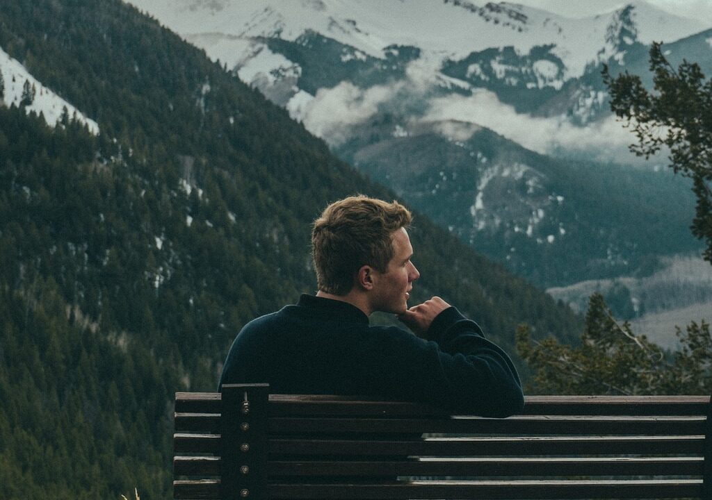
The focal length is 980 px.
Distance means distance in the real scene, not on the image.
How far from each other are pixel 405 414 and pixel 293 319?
697mm

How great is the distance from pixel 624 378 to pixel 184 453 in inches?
719

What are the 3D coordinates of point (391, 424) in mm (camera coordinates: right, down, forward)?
(158, 789, 4418)

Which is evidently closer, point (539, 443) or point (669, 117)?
point (539, 443)

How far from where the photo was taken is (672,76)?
21.0 meters

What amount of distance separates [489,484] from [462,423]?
1.03 feet

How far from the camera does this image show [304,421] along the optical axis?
14.4 ft

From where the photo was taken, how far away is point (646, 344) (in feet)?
77.7

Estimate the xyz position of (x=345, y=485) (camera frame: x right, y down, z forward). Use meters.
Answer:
(-0.05, 1.08, 4.49)

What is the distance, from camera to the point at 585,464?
4555 millimetres

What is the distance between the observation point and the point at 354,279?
4582 mm

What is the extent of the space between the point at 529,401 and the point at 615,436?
0.51m

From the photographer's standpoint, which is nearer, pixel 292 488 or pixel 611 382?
pixel 292 488

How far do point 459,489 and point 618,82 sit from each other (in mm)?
18488

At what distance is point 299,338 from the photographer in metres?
4.61

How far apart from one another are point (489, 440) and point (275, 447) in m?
0.97

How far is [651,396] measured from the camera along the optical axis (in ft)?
15.5

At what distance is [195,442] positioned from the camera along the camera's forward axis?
14.3 feet

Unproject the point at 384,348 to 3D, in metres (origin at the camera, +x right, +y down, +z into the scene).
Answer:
(0.13, 0.45, 4.45)

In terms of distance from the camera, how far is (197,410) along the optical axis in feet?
14.4
